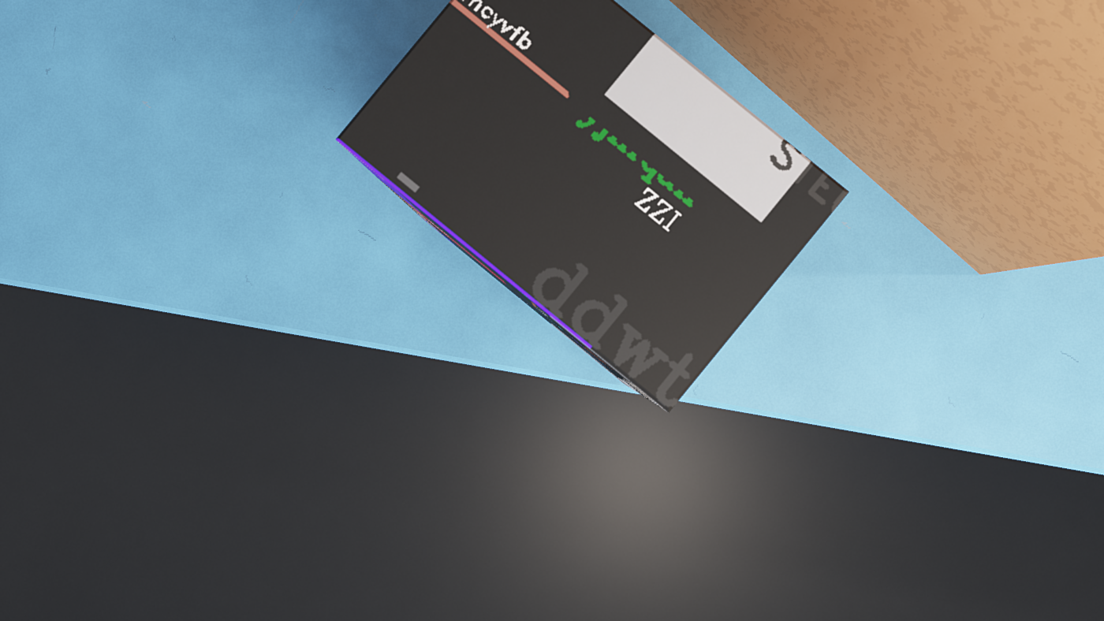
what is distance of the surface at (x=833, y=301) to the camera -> 0.402 metres
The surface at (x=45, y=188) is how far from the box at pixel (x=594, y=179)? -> 0.251 metres
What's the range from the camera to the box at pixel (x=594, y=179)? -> 0.242 metres
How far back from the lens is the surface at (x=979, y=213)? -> 0.353 metres
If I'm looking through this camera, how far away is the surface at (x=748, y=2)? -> 0.350 metres
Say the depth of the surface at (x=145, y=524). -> 1.104 metres
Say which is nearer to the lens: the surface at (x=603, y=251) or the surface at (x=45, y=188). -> the surface at (x=603, y=251)
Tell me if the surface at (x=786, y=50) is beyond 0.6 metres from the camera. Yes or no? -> no
